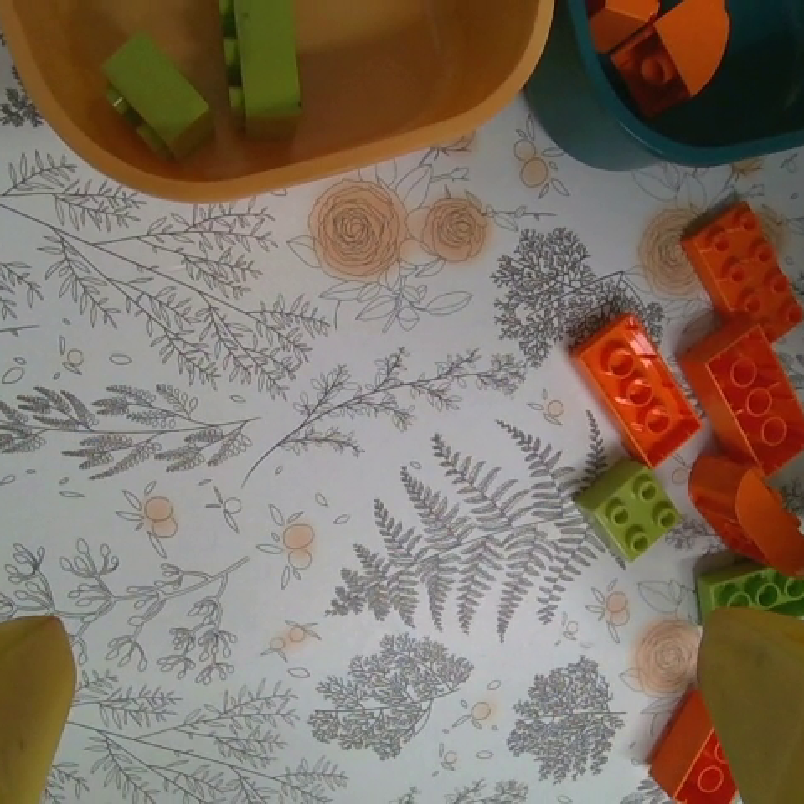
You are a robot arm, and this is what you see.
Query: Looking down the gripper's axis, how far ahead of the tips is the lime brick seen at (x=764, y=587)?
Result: 6.6 in.
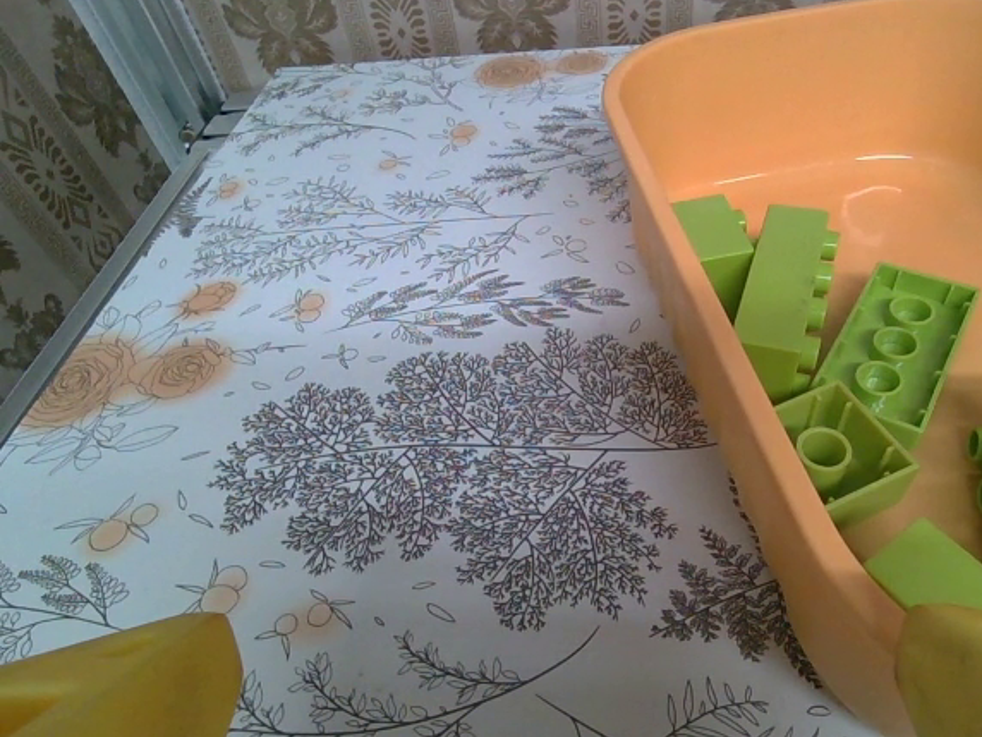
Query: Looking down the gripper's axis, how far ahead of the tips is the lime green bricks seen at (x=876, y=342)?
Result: 4.6 in.
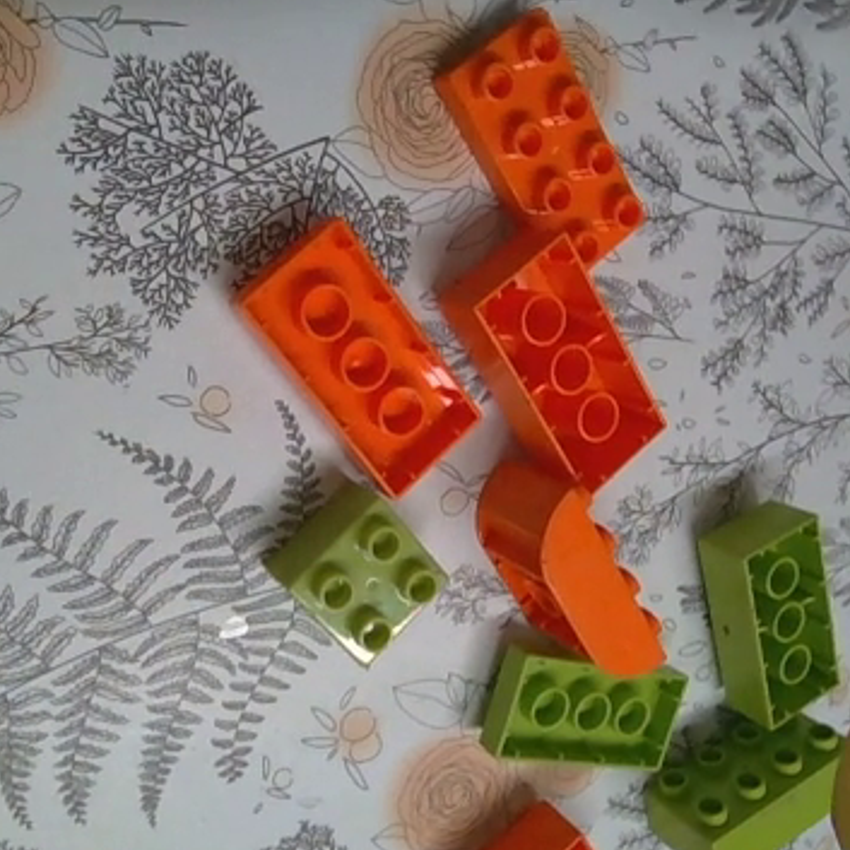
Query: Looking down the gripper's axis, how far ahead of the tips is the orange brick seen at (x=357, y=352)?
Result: 5.6 in.
